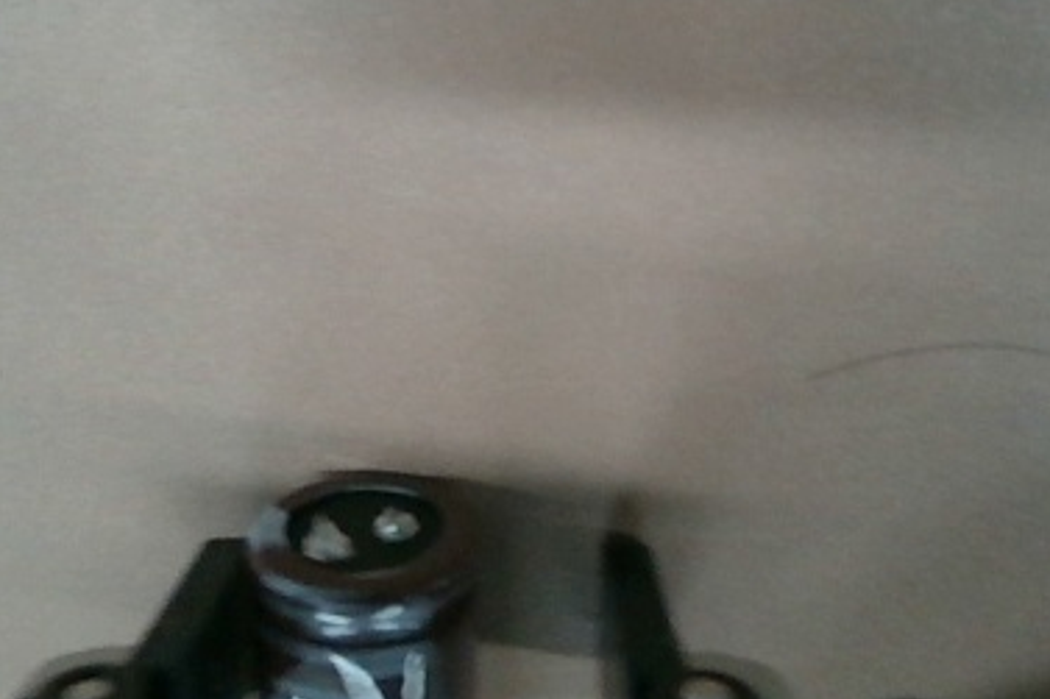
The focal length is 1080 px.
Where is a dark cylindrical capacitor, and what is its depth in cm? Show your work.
Location: (360, 555)
Opposite edges: (260, 676), (472, 676)
Span in pixels = 472 - 260 = 212 px
Physical span ~ 2.8 cm
Distance = focal length * physical span / span in pixels = 1080 * 2.8 / 212 = 14.3 cm
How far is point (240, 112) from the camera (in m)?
0.145
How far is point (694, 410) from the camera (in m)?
0.147
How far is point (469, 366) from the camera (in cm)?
15.0
